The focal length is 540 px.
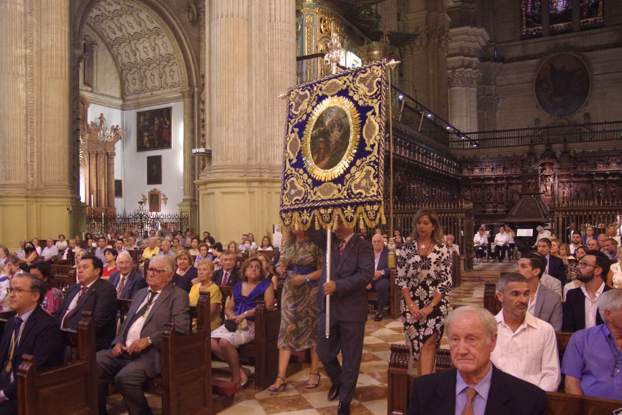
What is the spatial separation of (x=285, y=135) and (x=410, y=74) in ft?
80.2

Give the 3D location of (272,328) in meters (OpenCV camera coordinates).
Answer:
(-0.39, 1.21, 5.39)

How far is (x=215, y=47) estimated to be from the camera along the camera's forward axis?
12.9 meters

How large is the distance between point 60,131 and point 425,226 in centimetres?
1473

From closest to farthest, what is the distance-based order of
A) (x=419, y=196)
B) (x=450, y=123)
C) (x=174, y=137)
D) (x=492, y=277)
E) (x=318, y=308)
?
1. (x=318, y=308)
2. (x=492, y=277)
3. (x=419, y=196)
4. (x=174, y=137)
5. (x=450, y=123)

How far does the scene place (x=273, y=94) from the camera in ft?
42.9

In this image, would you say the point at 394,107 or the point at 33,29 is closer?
the point at 33,29

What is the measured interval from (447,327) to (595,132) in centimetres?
2856

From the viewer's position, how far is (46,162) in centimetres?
1595

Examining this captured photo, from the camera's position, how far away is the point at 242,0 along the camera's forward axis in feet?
41.9

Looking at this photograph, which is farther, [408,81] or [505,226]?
[408,81]

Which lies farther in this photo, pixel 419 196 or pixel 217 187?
pixel 419 196

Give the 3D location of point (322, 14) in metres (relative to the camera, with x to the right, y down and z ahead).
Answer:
(0.38, -6.33, 17.70)

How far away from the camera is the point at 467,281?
12.8 m

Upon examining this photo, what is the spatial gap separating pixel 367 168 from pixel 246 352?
2253 mm

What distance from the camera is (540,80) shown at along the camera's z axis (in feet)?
114

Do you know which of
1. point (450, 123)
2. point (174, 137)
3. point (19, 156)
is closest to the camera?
point (19, 156)

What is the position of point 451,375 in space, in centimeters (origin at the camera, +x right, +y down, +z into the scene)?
(57, 68, 217)

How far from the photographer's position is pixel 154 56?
80.3ft

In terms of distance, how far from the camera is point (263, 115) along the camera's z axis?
516 inches

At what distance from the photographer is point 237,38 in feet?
41.9

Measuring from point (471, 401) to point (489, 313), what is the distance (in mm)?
363

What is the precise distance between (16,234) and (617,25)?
112 ft
